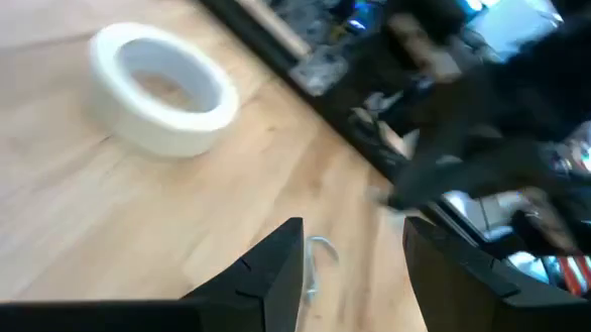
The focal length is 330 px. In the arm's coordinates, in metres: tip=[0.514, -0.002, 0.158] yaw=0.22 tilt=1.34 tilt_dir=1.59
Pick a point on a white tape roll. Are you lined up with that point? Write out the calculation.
White tape roll: at (133, 47)
Where the gripper would land if lowered vertically: below the picture
Gap right in the picture ≈ -0.130 m
Gap up in the picture ≈ 0.197 m
Picture right, in the arm's axes = (cos(yaw), sin(yaw)) = (cos(0.22), sin(0.22)) = (0.976, 0.218)
Picture up, in the arm's axes = (-sin(yaw), cos(yaw)) = (-0.218, 0.976)
Move = gap right · picture right + gap up · picture up = -0.130 · (0.976, 0.218) + 0.197 · (-0.218, 0.976) = (-0.170, 0.164) m
New position = tip + move = (0.514, -0.002) + (-0.170, 0.164) = (0.344, 0.162) m
Distance to move = √((-0.170)² + 0.164²) = 0.236 m
Lined up (within 0.02 m)? 0.236 ≥ 0.02, so no
